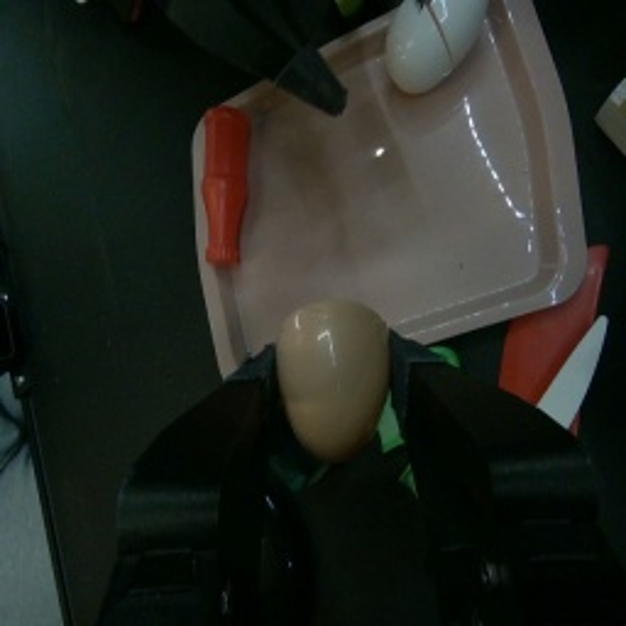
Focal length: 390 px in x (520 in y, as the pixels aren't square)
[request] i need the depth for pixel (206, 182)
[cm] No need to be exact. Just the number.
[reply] 24
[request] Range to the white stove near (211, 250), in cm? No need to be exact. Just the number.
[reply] No white stove in view.
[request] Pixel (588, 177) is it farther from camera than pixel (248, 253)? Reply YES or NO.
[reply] NO.
